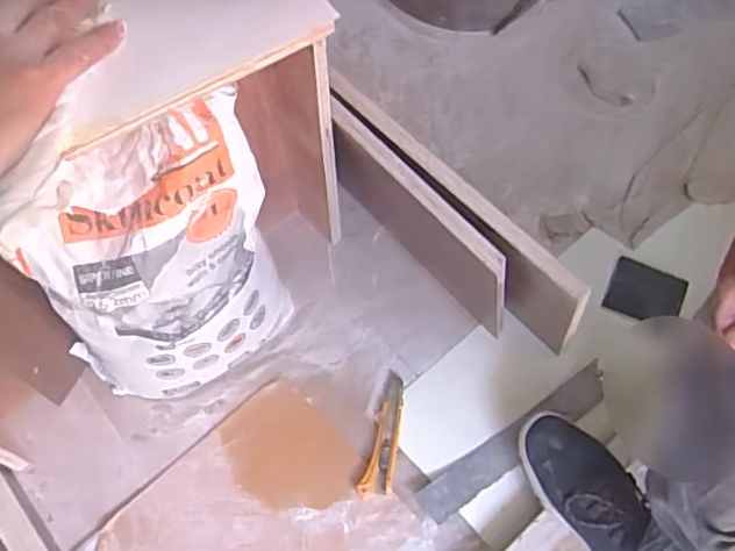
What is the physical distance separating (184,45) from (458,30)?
801 mm

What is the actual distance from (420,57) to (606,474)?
72.5 cm

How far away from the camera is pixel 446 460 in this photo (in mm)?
811

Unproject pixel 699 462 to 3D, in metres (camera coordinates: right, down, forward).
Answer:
(0.309, 0.174, 0.625)

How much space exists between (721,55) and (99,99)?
103.0 cm

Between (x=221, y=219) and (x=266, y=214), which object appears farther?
(x=266, y=214)

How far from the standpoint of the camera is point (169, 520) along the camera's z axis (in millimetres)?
798

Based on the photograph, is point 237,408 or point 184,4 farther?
point 237,408

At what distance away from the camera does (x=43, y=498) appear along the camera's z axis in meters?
0.815

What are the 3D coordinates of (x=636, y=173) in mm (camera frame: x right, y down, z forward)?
(395, -149, 986)

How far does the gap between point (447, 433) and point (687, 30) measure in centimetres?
78.9

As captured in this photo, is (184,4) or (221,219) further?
(221,219)

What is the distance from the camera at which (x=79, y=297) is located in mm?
630

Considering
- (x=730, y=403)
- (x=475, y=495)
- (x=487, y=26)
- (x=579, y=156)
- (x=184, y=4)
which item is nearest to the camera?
(x=184, y=4)

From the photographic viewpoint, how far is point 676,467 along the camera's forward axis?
638 millimetres

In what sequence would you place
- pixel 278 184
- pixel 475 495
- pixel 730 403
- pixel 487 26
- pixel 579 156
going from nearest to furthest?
pixel 730 403
pixel 475 495
pixel 278 184
pixel 579 156
pixel 487 26

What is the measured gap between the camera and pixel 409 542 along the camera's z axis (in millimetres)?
779

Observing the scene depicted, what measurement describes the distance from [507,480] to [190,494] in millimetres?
380

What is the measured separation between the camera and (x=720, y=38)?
43.37 inches

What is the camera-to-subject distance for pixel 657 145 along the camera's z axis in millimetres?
1005

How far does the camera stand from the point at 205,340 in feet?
2.446

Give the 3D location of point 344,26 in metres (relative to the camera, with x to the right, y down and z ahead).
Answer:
(-0.039, -0.424, 1.141)

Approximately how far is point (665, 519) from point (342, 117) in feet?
1.673
